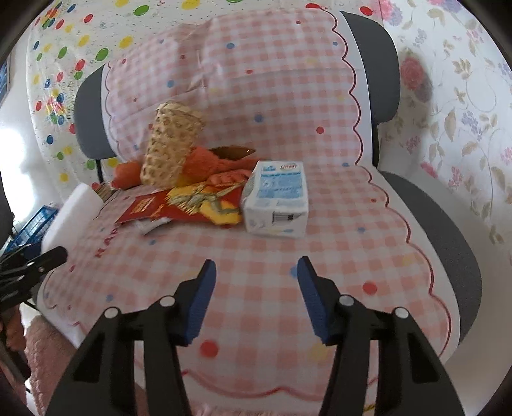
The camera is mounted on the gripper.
The physical width of the blue-and-white carton comes out to 0.073 m.
Between the blue-and-white carton and the woven cup, the greater distance from the camera belongs to the woven cup.
